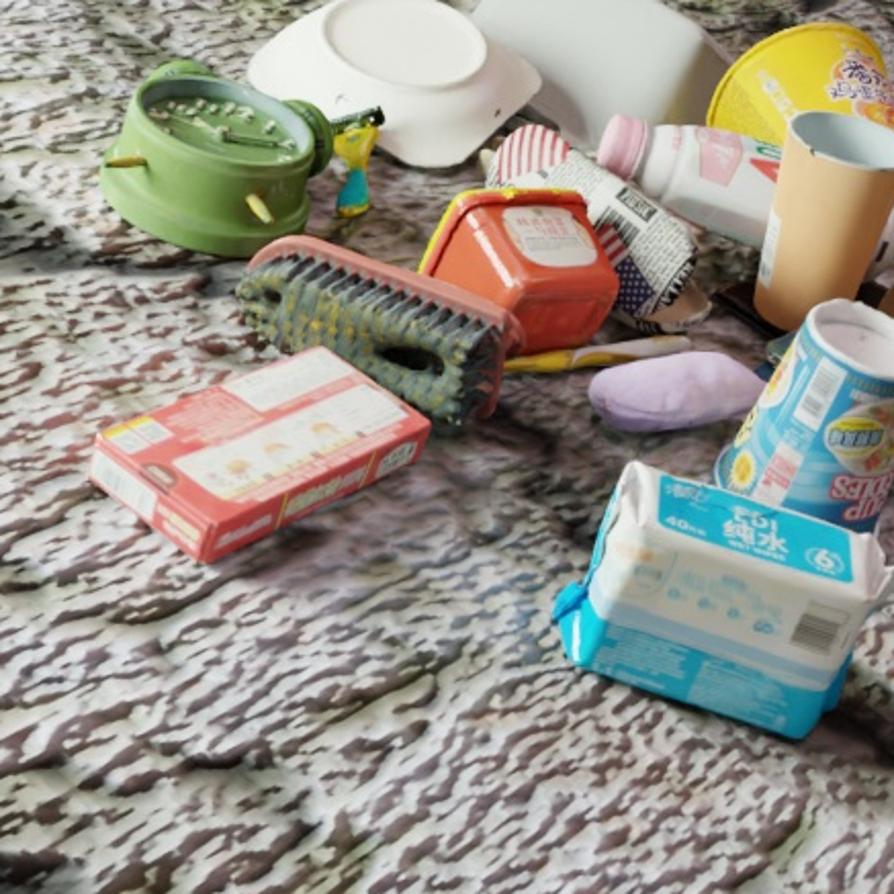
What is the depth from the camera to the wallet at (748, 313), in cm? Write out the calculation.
Edge pixels: (711, 299), (883, 298)
Physical span across the view ≈ 11.0 cm
Span in the image = √((883 - 711)² + (299 - 298)²) = 172 px
Focal length ≈ 1880 px
Distance = focal length × physical span / span in the image = 1880 × 11.0 / 172 = 120.2 cm
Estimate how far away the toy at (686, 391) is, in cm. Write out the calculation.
Edge pixels: (592, 408), (758, 377)
Physical span across the view ≈ 9.3 cm
Span in the image = √((758 - 592)² + (408 - 377)²) = 169 px
Distance = focal length × physical span / span in the image = 1880 × 9.3 / 169 = 103.5 cm
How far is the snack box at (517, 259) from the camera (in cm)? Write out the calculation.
Edge pixels: (418, 269), (615, 270)
Physical span across the view ≈ 11.0 cm
Span in the image = √((615 - 418)² + (270 - 269)²) = 197 px
Distance = focal length × physical span / span in the image = 1880 × 11.0 / 197 = 105.0 cm
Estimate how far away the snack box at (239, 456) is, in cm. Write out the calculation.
Edge pixels: (130, 507), (386, 388)
Physical span across the view ≈ 13.0 cm
Span in the image = √((386 - 130)² + (507 - 388)²) = 282 px
Distance = focal length × physical span / span in the image = 1880 × 13.0 / 282 = 86.7 cm
